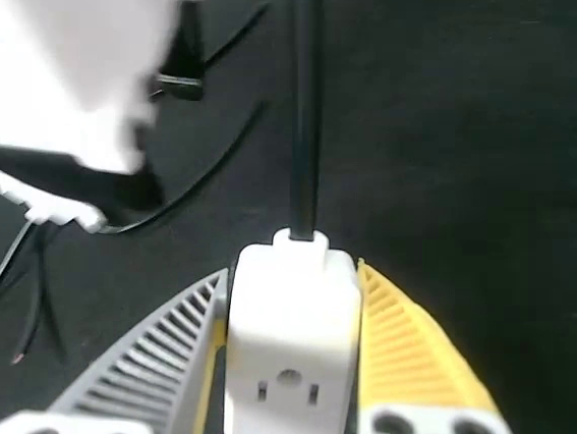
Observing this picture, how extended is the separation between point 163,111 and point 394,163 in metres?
0.166

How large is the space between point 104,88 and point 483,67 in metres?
0.200

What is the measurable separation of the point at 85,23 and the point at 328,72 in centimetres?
20.5

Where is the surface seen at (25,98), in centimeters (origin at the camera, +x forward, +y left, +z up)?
(7.4, 4.3, 2.0)

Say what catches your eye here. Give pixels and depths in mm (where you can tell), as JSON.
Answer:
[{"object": "black cord", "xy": [303, 95]}, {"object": "white outlet socket", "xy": [291, 370], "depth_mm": 112}, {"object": "counter", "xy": [479, 115], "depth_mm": 213}]

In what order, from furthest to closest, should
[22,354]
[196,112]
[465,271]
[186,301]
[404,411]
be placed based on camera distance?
1. [196,112]
2. [22,354]
3. [465,271]
4. [186,301]
5. [404,411]

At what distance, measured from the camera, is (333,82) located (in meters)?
0.259

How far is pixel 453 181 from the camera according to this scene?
0.665ft

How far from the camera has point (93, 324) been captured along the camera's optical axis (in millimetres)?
239

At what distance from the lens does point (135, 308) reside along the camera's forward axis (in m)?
0.233

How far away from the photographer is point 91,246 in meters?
0.267

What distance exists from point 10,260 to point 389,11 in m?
0.277

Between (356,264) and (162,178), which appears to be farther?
(162,178)

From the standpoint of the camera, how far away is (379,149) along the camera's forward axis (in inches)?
8.88

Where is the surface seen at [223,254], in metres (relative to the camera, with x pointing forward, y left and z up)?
(0.230, 0.033, -0.019)

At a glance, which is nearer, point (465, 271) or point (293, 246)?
point (293, 246)

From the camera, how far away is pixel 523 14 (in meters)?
0.232

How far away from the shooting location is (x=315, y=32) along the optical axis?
0.327ft
